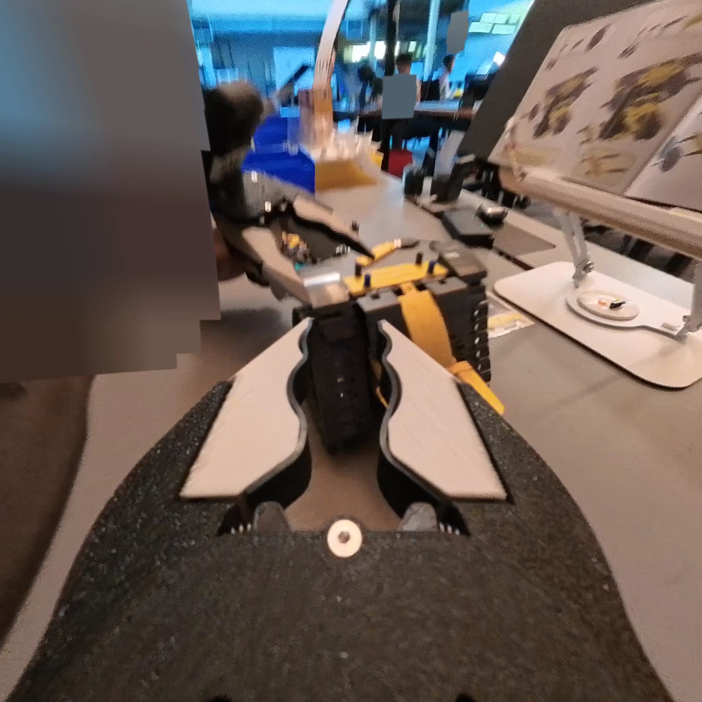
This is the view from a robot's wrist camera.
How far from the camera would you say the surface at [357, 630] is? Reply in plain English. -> Measured from the camera, the surface at [357, 630] is 4 cm away.
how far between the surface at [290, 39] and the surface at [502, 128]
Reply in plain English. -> Taking depth into account, the surface at [290, 39] and the surface at [502, 128] are 656 cm apart.
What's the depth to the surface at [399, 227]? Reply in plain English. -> The image puts the surface at [399, 227] at a depth of 61 cm.
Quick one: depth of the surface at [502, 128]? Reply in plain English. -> The z-distance from the camera to the surface at [502, 128] is 37 cm.
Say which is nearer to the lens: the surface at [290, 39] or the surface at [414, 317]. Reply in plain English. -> Comparing the surface at [290, 39] and the surface at [414, 317], the smaller distance from the camera belongs to the surface at [414, 317].
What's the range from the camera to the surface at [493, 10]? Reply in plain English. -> The surface at [493, 10] has a depth from the camera of 473 cm.
